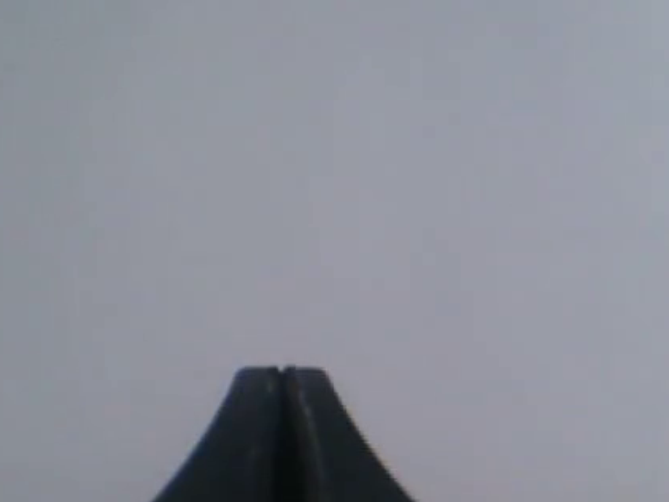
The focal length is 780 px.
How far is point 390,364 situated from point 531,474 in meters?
0.146

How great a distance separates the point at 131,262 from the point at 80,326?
0.230ft

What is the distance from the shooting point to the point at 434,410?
679mm

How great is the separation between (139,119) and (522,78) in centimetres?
32.6

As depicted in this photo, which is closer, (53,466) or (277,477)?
(277,477)

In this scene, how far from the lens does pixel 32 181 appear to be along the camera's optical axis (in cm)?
66.0

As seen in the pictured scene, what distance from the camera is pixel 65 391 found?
668mm

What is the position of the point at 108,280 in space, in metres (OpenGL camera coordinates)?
(-0.194, -0.025, -0.665)

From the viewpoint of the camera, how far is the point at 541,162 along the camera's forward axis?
667 millimetres

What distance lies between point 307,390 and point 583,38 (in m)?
0.625

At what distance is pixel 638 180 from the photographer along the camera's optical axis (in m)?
0.669

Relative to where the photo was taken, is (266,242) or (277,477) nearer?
(277,477)

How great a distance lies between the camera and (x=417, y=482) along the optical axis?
0.679 metres

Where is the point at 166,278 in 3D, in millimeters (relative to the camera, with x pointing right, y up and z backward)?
(-145, -24, -666)

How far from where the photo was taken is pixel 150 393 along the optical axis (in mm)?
671

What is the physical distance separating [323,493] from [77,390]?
0.632 metres

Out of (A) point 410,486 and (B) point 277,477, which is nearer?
(B) point 277,477

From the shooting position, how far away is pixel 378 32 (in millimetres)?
661

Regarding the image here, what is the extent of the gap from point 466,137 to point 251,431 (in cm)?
59.5

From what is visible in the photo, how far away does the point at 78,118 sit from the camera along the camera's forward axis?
0.660 m

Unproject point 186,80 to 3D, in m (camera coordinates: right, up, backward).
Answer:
(-0.127, 0.147, -0.660)
